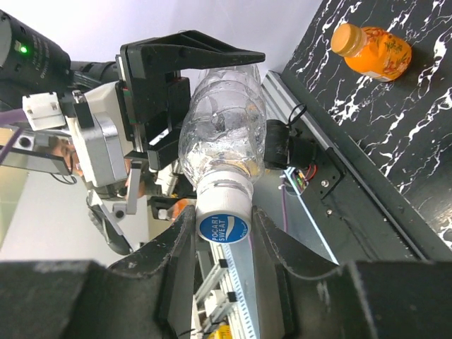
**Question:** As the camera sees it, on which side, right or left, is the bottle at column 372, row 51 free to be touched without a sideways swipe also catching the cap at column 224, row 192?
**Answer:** Right.

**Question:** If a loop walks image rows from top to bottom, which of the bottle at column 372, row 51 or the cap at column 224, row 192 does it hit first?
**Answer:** The bottle.

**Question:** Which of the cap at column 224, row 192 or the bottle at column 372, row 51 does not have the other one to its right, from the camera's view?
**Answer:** The bottle.

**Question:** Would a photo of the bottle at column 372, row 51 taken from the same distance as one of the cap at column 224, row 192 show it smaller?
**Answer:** No.

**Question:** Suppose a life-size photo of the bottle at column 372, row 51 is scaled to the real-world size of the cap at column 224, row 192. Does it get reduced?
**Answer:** Yes.

